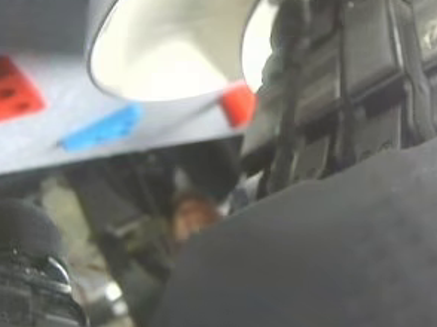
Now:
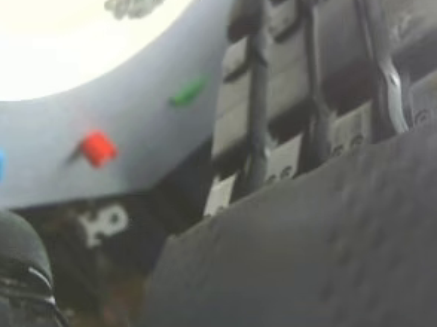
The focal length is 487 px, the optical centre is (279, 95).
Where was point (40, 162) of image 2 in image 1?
[174, 115]
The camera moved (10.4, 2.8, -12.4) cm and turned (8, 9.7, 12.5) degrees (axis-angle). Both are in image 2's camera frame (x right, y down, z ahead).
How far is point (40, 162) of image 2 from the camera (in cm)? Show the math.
Match in image 1: (174, 115)
Lens distortion: small
With the camera's turn undone = (174, 115) rotated by (-8, -9.7, -12.5) degrees = (96, 220)
Shift in y = 220 - 162 = 58 px
Pixels from centre = 220 - 95 = 125 px
Depth = (focal length * move down - pixels from centre * move ahead) / shift = (487 * 2.8 - 125 * (-12.4)) / 58 = (1363.6 - (-1550)) / 58 = 2913.6 / 58 = 50.2 cm
